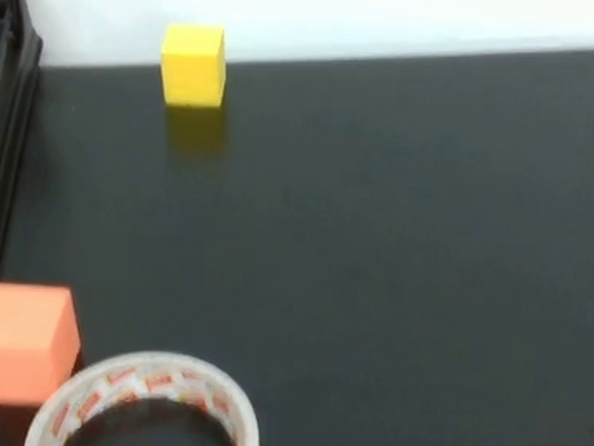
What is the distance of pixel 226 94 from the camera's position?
2.066 feet

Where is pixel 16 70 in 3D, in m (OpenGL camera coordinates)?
(-0.176, 0.096, -0.609)

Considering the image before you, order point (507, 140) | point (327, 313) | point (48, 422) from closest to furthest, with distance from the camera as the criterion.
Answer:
1. point (48, 422)
2. point (327, 313)
3. point (507, 140)

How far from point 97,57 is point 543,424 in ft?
1.327

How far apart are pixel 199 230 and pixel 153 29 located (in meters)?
0.201

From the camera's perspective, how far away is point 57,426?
404 mm

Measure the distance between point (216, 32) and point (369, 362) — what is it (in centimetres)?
26.5

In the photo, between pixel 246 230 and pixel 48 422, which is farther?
pixel 246 230

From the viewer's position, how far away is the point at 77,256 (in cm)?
50.6

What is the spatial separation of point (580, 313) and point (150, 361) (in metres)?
0.217

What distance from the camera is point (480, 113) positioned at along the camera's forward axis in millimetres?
626

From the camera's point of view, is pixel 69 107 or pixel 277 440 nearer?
pixel 277 440

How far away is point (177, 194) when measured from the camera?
54.9cm

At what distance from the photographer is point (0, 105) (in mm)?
564

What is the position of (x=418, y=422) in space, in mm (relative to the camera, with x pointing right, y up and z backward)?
(54, -90, -430)

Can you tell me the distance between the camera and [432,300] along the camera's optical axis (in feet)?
1.609

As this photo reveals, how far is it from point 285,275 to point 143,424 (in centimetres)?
11.8

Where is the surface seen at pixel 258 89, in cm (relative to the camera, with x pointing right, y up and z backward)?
(-2.6, 8.8, -63.8)

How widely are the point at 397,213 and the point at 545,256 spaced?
0.083 m

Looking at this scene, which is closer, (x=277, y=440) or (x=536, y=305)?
(x=277, y=440)

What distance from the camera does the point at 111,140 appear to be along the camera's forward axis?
1.923 ft

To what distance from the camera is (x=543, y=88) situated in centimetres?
65.3

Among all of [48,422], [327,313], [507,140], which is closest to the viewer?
[48,422]
